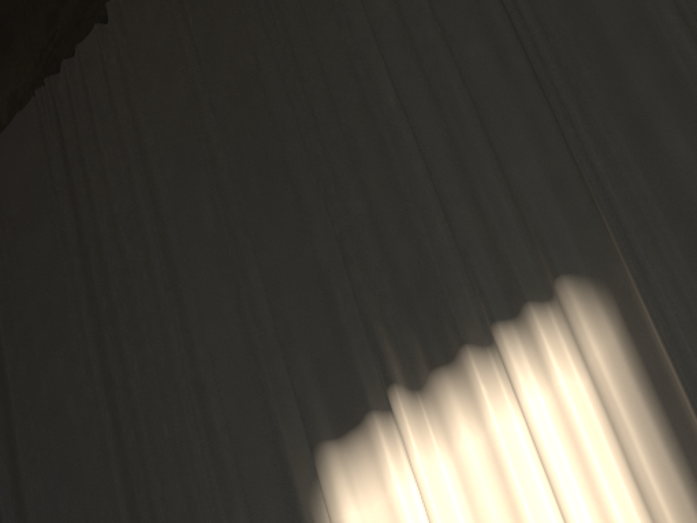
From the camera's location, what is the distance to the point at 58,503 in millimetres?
7870

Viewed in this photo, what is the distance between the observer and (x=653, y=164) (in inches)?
223

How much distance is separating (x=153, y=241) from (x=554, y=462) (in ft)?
11.9

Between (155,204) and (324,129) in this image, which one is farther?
(155,204)

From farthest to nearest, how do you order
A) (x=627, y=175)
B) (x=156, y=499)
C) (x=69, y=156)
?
(x=69, y=156)
(x=156, y=499)
(x=627, y=175)

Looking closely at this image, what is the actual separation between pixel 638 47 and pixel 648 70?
0.47 ft

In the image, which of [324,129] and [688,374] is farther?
[324,129]

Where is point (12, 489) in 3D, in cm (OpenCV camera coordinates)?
(-236, 158, 821)

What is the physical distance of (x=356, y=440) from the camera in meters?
6.29

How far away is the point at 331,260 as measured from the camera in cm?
685

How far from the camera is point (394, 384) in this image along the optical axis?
6.15 meters

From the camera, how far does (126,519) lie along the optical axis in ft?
23.8

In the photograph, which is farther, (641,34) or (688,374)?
(641,34)

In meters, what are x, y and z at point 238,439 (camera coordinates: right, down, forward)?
(-0.63, 1.01, 6.84)

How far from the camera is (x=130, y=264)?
8174 millimetres

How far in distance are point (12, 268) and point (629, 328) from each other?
5.27 meters

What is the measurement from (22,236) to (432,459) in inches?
177

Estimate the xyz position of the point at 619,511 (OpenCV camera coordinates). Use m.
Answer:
(1.17, 1.07, 5.14)

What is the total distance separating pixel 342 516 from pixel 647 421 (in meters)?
1.70

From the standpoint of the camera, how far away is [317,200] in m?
7.11

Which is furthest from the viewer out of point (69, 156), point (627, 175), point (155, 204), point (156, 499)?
point (69, 156)

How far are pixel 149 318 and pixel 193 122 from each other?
1326 millimetres

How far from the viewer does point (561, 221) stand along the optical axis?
591 centimetres
